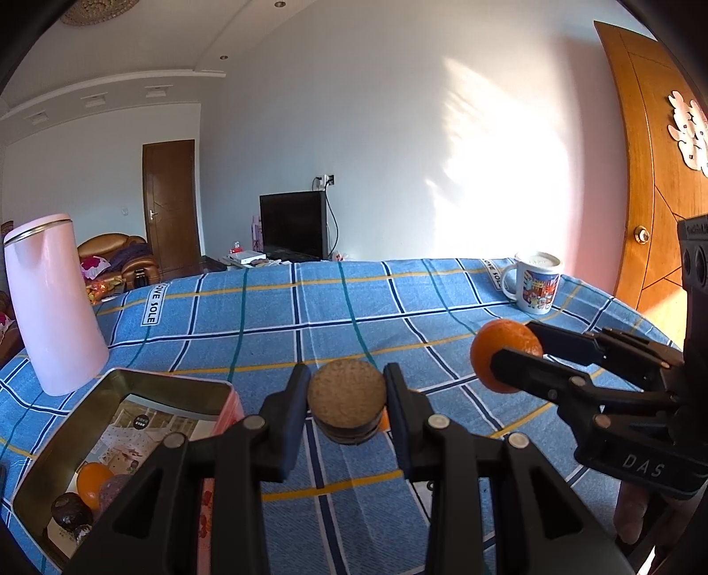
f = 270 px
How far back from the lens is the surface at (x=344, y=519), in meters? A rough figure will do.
approx. 0.13 meters
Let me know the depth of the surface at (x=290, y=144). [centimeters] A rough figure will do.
approx. 185 centimeters
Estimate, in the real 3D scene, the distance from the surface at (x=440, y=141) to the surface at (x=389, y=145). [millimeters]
approx. 310 millimeters
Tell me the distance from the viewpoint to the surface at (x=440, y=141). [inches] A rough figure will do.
approx. 43 inches
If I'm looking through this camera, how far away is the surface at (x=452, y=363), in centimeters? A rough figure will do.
approx. 29 centimeters
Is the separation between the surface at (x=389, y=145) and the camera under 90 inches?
yes
